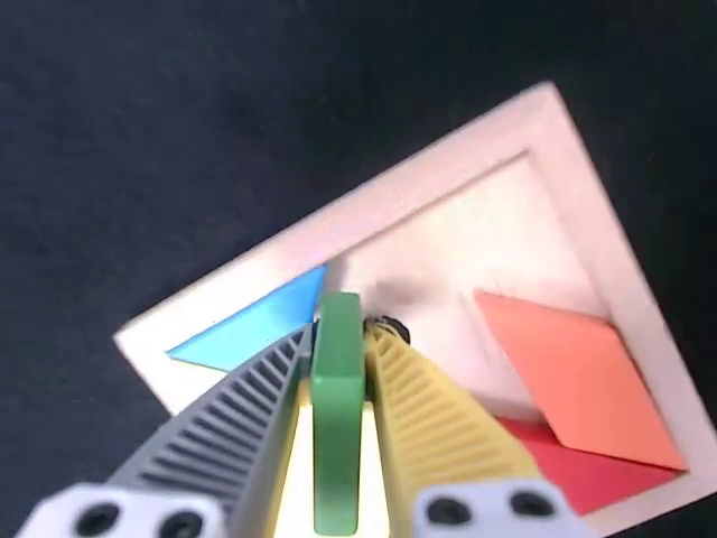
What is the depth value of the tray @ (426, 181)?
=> Approx. 11.2 cm.
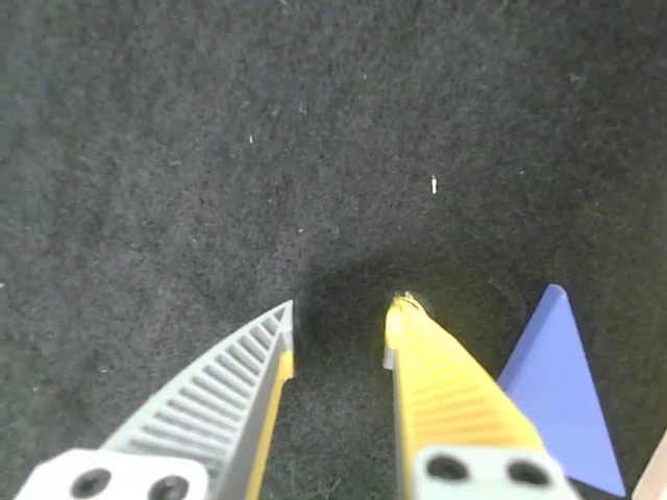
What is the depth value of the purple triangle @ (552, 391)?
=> Approx. 13.0 cm.
